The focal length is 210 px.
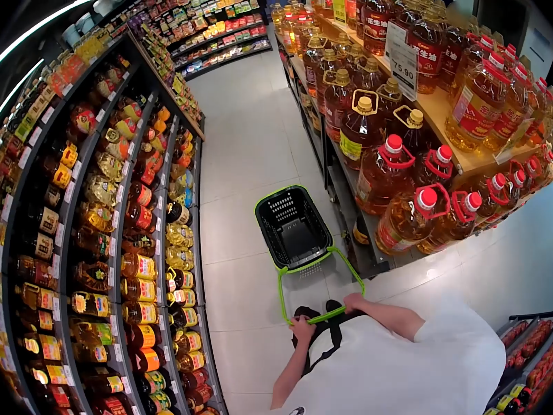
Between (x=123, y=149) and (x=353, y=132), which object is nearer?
(x=353, y=132)

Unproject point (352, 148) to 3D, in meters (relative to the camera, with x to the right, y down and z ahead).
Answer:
(0.281, -0.220, 0.734)

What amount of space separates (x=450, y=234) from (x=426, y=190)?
0.21 metres

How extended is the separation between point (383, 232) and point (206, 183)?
6.472 feet

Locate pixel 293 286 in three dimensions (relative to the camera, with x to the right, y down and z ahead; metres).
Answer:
(0.128, 0.606, 1.550)

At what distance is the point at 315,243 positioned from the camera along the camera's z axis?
161.9 centimetres

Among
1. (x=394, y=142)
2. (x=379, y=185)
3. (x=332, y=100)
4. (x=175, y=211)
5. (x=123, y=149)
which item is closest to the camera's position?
(x=394, y=142)

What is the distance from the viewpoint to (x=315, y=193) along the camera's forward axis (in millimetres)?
1823

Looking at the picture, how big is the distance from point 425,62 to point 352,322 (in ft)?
2.98

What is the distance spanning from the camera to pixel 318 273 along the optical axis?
1578 millimetres

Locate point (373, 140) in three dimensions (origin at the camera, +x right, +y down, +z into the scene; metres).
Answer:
(0.339, -0.233, 0.659)

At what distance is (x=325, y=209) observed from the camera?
1707 millimetres

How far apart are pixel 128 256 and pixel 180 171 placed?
3.225 feet

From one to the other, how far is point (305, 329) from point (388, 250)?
0.41 meters

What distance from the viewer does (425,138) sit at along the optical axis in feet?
2.17

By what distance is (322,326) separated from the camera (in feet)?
2.16

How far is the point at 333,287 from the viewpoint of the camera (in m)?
1.48

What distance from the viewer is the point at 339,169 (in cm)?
138.1

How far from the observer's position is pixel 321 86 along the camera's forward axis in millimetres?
855

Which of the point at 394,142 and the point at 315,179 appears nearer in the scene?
the point at 394,142

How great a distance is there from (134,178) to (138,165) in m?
0.11

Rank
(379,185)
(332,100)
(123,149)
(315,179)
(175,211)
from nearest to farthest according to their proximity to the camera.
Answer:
(379,185)
(332,100)
(123,149)
(175,211)
(315,179)
